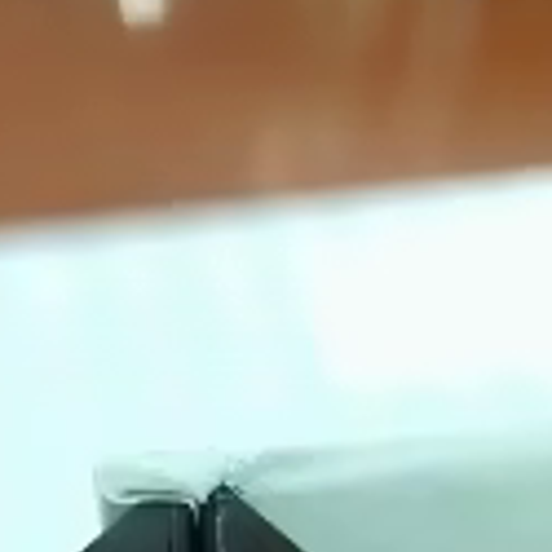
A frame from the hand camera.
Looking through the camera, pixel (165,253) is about 34.5 inches away.
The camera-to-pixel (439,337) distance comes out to 33.4 inches.
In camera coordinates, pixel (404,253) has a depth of 35.7 inches.
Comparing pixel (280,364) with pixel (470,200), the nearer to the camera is pixel (280,364).
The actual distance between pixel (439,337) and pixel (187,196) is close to 9.7 inches.
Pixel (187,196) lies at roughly 36.3 inches from the camera.
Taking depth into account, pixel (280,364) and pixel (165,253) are 5.6 inches apart.
